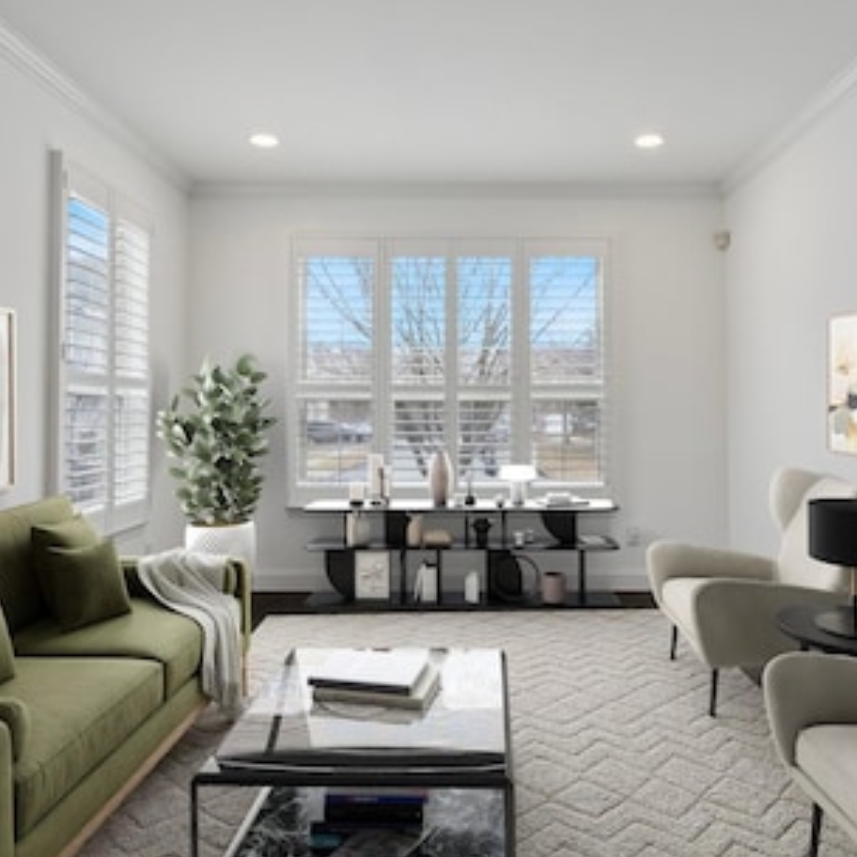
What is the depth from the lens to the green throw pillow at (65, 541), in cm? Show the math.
Edges: (31, 550), (99, 532)
True size parallel to the image plane ~ 29.4 cm
Apparent size = sqrt((99 - 31)**2 + (550 - 532)**2) = 70 px
Focal length ~ 830 px
Depth = focal length * true size / apparent size = 830 * 29.4 / 70 = 348.6 cm
